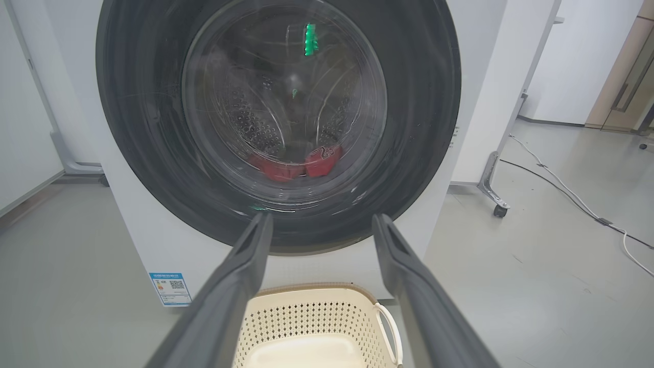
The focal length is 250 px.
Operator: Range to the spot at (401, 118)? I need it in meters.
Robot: Roughly 0.357 m.
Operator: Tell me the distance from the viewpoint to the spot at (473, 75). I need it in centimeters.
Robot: Roughly 36.0 cm.
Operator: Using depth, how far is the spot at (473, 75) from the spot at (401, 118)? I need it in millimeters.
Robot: Roughly 127 mm.
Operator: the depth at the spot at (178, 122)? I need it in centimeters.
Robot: Roughly 38.1 cm.
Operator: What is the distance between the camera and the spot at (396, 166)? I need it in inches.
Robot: Roughly 15.2 in.
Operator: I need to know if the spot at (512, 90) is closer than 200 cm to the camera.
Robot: Yes.
